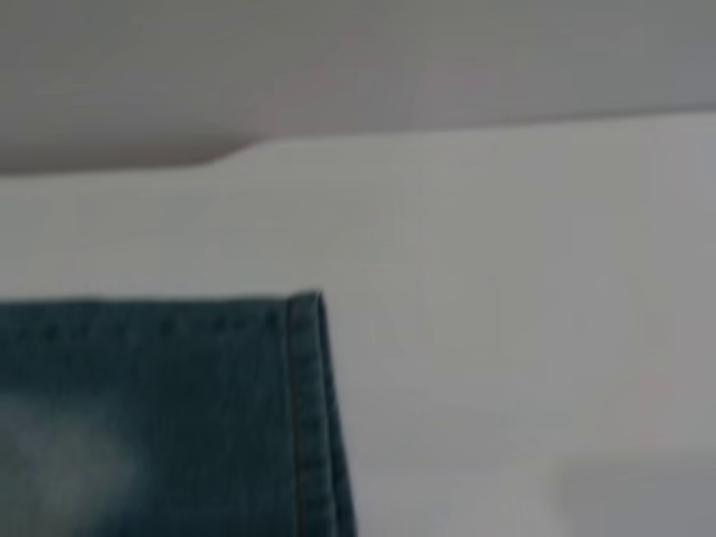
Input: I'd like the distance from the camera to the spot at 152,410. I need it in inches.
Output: It's roughly 13.7 inches from the lens.
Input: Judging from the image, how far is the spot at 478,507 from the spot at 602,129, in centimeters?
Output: Close to 26.2 centimeters.
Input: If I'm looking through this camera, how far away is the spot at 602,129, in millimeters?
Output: That's 441 millimeters.
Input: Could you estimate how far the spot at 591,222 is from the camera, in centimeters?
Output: Roughly 40.3 centimeters from the viewpoint.
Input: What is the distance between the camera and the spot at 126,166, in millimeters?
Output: I'd say 469 millimeters.
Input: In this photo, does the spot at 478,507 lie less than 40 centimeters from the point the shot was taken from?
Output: yes
